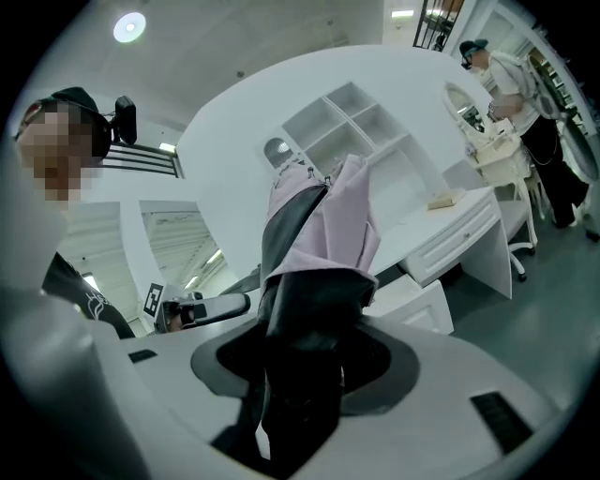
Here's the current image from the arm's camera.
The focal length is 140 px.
A straight line from point <354, 120> to the umbrella @ <323, 225> would be 128.1 cm long.
The camera's distance to point <394, 225> comes out to 106.7 cm.
The range from the camera to the umbrella @ <323, 225> is 8.5 cm.
